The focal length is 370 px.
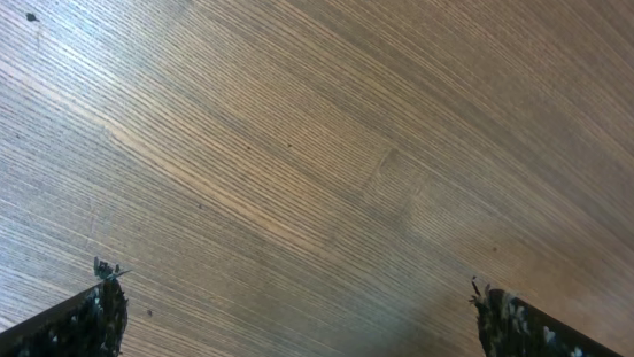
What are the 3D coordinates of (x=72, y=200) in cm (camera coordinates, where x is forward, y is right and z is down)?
(22.2, -14.8, 1.3)

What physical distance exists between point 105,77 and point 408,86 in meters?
0.199

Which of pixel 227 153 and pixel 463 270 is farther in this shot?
pixel 463 270

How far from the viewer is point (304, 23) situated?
0.803 ft

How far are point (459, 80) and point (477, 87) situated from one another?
0.052ft

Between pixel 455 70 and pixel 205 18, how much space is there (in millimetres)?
180

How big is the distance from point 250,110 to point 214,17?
6.2cm

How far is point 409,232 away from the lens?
28.1cm

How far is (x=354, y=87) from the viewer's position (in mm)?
258

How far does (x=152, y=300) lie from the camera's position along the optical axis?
240mm

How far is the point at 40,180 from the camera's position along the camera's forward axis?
216 mm

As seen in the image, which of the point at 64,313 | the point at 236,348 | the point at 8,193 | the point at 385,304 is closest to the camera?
the point at 64,313

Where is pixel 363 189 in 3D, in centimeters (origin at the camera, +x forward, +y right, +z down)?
(26.8, 3.3, 0.8)

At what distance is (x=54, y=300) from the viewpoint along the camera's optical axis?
225 mm

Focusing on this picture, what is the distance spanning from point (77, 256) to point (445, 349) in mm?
277

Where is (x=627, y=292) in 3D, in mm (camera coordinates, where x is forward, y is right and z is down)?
(345, 284, 104)

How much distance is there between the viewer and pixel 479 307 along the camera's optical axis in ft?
0.983

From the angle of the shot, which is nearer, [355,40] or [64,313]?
[64,313]

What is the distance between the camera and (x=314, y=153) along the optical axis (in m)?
0.256

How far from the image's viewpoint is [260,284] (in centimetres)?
25.7

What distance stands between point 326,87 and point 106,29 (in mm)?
140

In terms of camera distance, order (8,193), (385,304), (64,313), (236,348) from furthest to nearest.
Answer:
(385,304) → (236,348) → (8,193) → (64,313)

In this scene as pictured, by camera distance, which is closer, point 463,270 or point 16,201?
point 16,201
